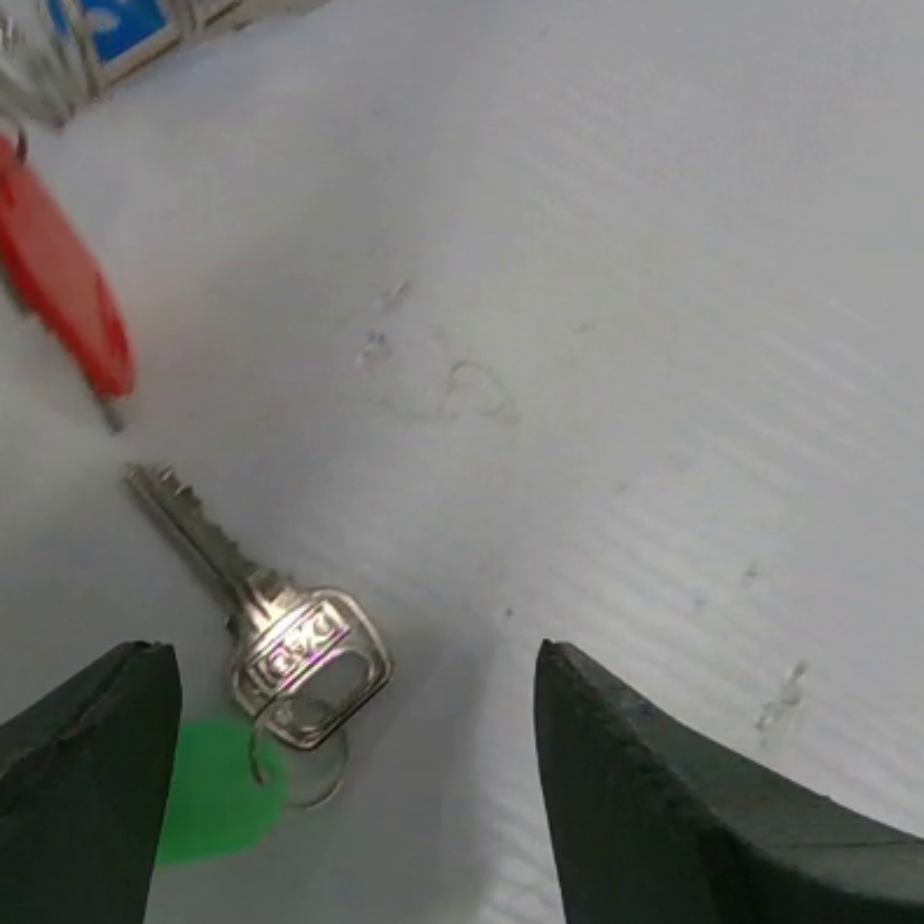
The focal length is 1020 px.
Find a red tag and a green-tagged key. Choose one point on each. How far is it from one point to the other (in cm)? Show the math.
Red tag: at (47, 263), depth ~ 14.9 cm
Green-tagged key: at (228, 805), depth ~ 15.1 cm
Difference in the image plane ~ 8.4 cm
Depth difference = 15.1 - 14.9 = 0.2 cm
Total distance = sqrt(difference in the image plane**2 + depth difference**2) = sqrt(8.4**2 + 0.2**2) = 8.4 cm
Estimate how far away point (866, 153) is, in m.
0.172
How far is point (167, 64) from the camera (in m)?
0.156
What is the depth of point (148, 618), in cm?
15.3
